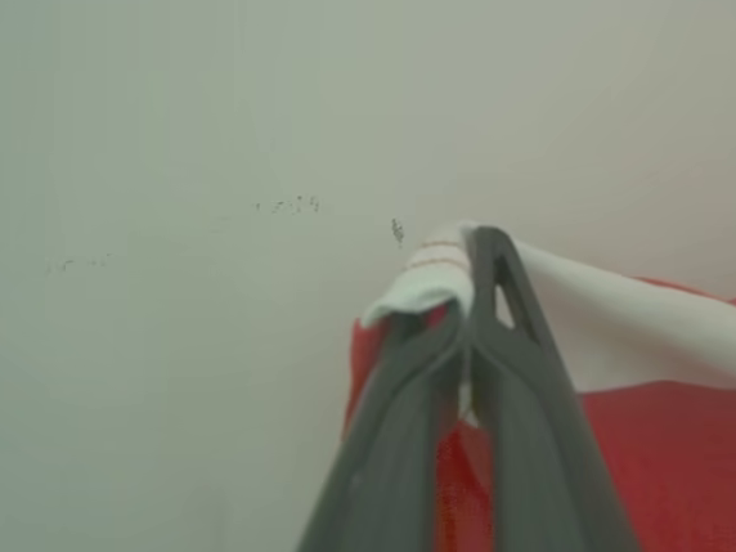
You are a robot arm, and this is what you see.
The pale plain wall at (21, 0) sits 18.2 centimeters from the camera.
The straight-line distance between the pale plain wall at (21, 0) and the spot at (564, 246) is 20.3 centimeters.
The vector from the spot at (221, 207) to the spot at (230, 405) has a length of 7.6 centimeters.
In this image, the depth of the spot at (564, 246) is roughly 25.1 centimeters.
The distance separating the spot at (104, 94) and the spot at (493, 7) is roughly 13.1 centimeters.
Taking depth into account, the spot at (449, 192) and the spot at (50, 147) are 13.0 centimeters apart.
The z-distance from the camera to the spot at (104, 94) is 19.5 centimeters.
